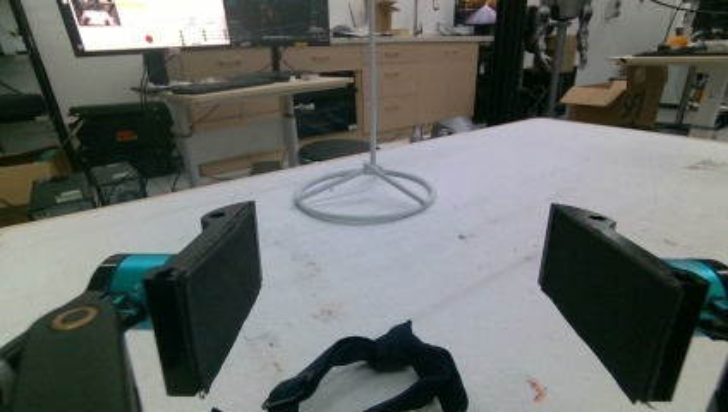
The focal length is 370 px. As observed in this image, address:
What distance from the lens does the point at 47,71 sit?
2339 mm

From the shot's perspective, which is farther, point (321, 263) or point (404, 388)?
point (321, 263)

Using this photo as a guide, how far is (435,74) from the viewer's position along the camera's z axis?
330.4 cm

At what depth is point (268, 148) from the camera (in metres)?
2.053

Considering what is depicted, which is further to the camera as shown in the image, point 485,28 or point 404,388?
point 485,28

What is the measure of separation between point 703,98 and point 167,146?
2989mm

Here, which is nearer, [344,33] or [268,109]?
[268,109]

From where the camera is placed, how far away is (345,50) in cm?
279.1

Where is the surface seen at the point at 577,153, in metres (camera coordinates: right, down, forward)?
(0.299, -0.071, 0.512)

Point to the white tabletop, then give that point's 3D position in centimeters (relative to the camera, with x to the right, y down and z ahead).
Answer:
(534,196), at (17.5, -0.9, 37.6)

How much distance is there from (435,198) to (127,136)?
101.39 inches

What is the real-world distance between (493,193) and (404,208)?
10.5 centimetres

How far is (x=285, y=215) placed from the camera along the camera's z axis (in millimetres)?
345

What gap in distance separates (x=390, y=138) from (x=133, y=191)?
2262 millimetres

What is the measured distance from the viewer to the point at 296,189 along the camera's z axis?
1.290ft

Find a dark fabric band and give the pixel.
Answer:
[392,352]

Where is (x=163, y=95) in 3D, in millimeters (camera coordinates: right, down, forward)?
(-759, -421, 1414)

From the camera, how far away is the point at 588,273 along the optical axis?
3.19 inches

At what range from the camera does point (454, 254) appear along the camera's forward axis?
0.274 metres
